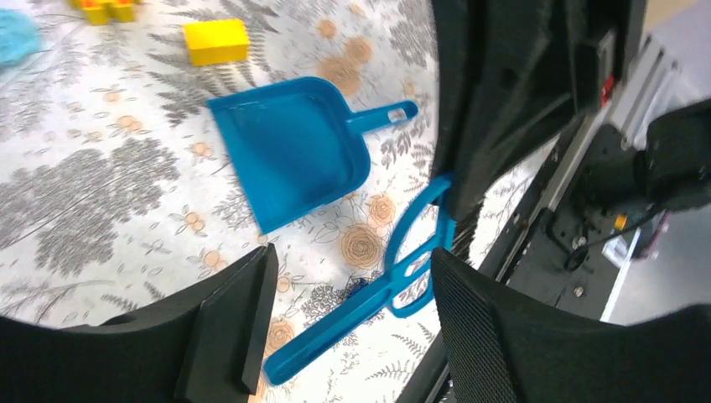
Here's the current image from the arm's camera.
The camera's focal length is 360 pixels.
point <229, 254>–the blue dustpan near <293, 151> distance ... 10.7 centimeters.
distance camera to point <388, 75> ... 38.6 centimeters.
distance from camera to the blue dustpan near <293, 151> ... 33.0 centimeters.
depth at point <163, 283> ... 27.5 centimeters.
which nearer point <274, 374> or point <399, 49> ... Point <274, 374>.
